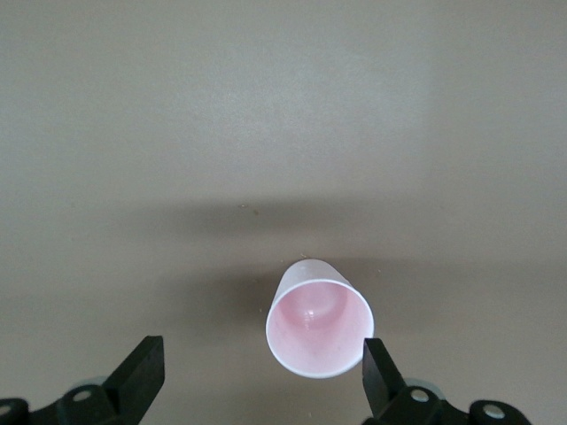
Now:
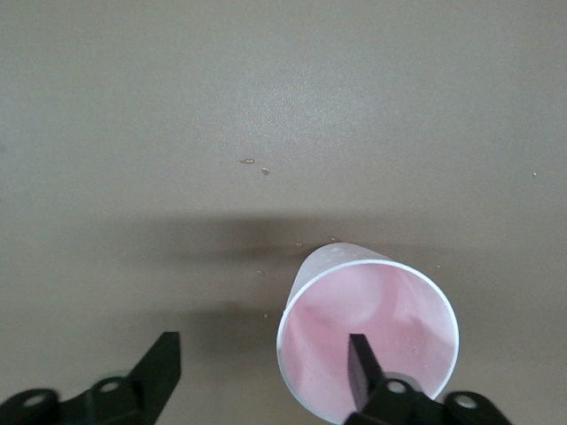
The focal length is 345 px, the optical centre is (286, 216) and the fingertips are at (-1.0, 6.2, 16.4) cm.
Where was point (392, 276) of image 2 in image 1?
[343, 292]
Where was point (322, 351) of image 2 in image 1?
[297, 333]
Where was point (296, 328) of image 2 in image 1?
[280, 316]
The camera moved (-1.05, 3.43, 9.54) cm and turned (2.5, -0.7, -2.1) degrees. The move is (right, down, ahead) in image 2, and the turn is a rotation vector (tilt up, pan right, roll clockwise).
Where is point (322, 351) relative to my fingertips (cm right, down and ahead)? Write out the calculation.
Same point in image 1: (297, 333)
Lens distortion: small
Without the rotation = (297, 333) rotated by (-2.5, 0.7, 2.1) degrees = (297, 351)
Shift in x = 297 - 322 = -25 px
Pixels from centre = 297 - 286 = 11 px
Depth = (focal length * move right - pixels from centre * move ahead) / shift = (345 * (-1.05) - 11 * 9.54) / (-25) = (-362.25 - 104.94) / (-25) = -467.19 / (-25) = 18.7 cm
Right of the camera = (x - centre x) * depth / focal length = (322 - 286) * 18.7 / 345 = 2.0 cm
Down from the camera = (y - centre y) * depth / focal length = (351 - 216) * 18.7 / 345 = 7.3 cm
From the fingertips = (right, down, depth) - fingertips = (2.0, 7.3, 18.7) - (-1.0, 6.2, 16.4) = (3.0, 1.1, 2.3) cm
If I closed now, would that point be between the fingertips? no
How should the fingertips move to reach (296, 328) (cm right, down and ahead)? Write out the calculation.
Same point in image 1: (280, 316)
Lens distortion: small
Without the rotation = (280, 316) rotated by (-2.5, 0.7, 2.1) degrees = (280, 332)
Shift in x = 280 - 296 = -16 px
Pixels from centre = 280 - 286 = -6 px
Depth = (focal length * move right - pixels from centre * move ahead) / shift = (345 * (-1.05) - (-6) * 9.54) / (-16) = (-362.25 - (-57.24)) / (-16) = -305.01 / (-16) = 19.1 cm
Right of the camera = (x - centre x) * depth / focal length = (296 - 286) * 19.1 / 345 = 0.6 cm
Down from the camera = (y - centre y) * depth / focal length = (328 - 216) * 19.1 / 345 = 6.2 cm
From the fingertips = (right, down, depth) - fingertips = (0.6, 6.2, 19.1) - (-1.0, 6.2, 16.4) = (1.6, 0.0, 2.7) cm
If I closed now, would that point be between the fingertips? no
